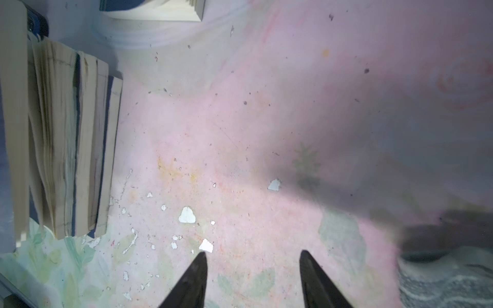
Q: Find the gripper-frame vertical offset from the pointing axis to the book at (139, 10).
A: Up by 0.134 m.
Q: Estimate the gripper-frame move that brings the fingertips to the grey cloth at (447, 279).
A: Right by 0.131 m; down by 0.033 m; forward by 0.009 m.
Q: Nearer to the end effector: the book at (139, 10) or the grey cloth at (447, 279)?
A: The grey cloth.
